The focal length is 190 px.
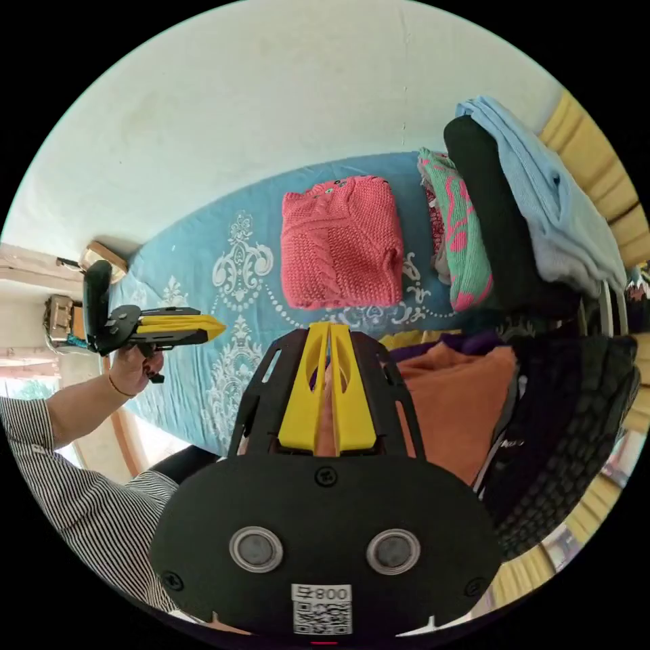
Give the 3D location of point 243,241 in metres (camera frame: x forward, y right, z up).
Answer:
(0.579, -0.296, 0.309)

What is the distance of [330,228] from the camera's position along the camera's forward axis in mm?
380

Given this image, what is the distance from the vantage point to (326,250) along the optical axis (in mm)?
376

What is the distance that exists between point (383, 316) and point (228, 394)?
54.5cm

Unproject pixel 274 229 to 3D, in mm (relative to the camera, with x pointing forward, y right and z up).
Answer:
(551, -175, 325)

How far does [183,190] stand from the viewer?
0.528 meters

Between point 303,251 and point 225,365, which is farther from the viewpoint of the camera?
point 225,365

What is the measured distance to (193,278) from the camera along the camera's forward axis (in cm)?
62.8

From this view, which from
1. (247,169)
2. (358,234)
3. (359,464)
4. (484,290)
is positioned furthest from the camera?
(247,169)

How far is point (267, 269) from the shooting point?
21.62 inches

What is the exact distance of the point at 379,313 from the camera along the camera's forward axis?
0.446 meters

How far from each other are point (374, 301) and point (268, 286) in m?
0.336

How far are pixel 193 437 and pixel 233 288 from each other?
25.08 inches

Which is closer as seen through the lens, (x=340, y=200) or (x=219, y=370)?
(x=340, y=200)

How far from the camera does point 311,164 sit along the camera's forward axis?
1.756ft

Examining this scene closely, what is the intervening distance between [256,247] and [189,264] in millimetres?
351

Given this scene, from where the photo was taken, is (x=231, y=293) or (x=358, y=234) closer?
(x=358, y=234)

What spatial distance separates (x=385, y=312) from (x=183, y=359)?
75.7 cm

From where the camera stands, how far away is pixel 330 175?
50.4 centimetres

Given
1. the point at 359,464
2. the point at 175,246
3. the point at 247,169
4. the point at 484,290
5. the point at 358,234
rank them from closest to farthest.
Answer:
the point at 359,464, the point at 484,290, the point at 358,234, the point at 247,169, the point at 175,246

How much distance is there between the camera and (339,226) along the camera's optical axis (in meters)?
0.373

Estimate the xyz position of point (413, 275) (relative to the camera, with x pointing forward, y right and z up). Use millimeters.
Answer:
(422, 204, 132)

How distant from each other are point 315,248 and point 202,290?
49.5 cm
